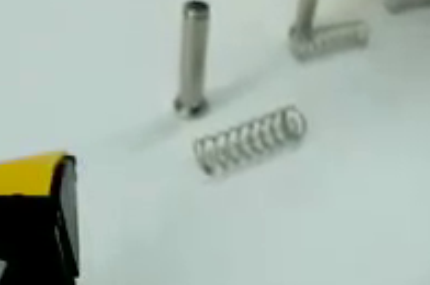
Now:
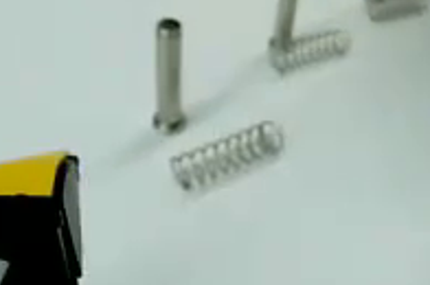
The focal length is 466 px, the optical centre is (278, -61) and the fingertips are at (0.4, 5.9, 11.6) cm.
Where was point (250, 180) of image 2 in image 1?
[271, 166]
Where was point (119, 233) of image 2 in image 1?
[139, 216]
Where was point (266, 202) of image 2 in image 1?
[284, 189]
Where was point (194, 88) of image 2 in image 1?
[216, 73]
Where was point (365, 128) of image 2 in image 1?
[384, 116]
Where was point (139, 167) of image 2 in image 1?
[160, 150]
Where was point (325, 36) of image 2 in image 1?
[346, 25]
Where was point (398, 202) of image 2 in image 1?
[416, 190]
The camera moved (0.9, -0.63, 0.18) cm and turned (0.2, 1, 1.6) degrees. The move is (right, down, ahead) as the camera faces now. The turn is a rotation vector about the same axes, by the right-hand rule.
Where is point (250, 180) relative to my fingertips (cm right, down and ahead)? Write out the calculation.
In image 1: (271, 166)
Lens distortion: too large to triangulate
Estimated depth ≈ 18.6 cm
Right of the camera ≈ -1.2 cm
Down from the camera ≈ 10.7 cm
From the fingertips = (right, down, depth) − fingertips = (-1.2, 10.7, 18.6) − (0.4, 5.9, 11.6) = (-1.6, 4.8, 7.0) cm
Would closing now pinch that exact spot? no
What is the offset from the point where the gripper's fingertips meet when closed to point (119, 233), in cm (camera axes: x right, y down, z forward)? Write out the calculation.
In image 1: (139, 216)
Lens distortion: too large to triangulate
Estimated depth ≈ 14.7 cm
Right of the camera ≈ -6.2 cm
Down from the camera ≈ 11.4 cm
From the fingertips = (right, down, depth) − fingertips = (-6.2, 11.4, 14.7) − (0.4, 5.9, 11.6) = (-6.6, 5.5, 3.1) cm
Would closing now pinch that exact spot? no
